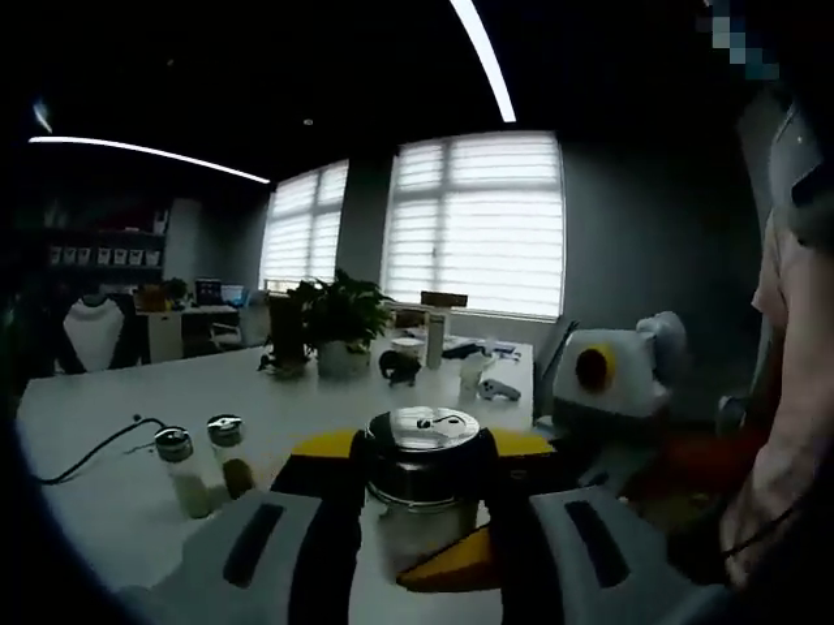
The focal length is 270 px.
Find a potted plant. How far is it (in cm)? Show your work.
Location: (343, 311)
Edges: (333, 282), (362, 371)
Size in the image = sqrt((362 - 333)^2 + (371 - 282)^2) = 94 px
True size: about 32.6 cm
Depth = focal length * true size / size in the image = 270 * 32.6 / 94 = 93.6 cm
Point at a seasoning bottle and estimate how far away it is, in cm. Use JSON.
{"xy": [224, 426], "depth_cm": 26.4}
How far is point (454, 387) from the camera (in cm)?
88.9
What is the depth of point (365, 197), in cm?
278.2
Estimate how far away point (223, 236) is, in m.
3.992
